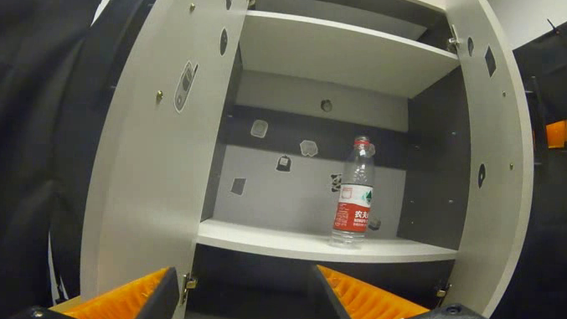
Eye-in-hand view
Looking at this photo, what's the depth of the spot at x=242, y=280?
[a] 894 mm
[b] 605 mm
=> b
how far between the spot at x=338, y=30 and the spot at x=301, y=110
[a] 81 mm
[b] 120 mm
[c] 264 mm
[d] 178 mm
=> c
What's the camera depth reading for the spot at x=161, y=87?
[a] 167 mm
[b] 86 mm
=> a
